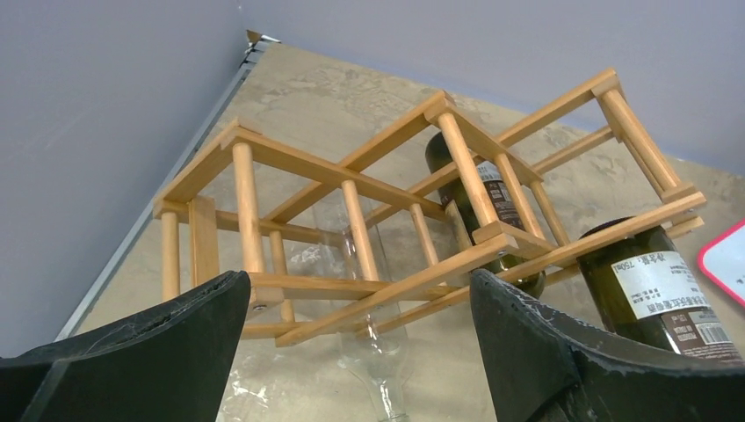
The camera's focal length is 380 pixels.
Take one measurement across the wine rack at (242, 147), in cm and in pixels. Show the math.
True size: about 39.0 cm
Edge pixels: (162, 245), (677, 176)
Size in the image = sqrt((677 - 162)^2 + (245 - 176)^2) = 520 px
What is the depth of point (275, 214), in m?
0.376
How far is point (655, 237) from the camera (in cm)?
31.2
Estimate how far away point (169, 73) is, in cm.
49.7
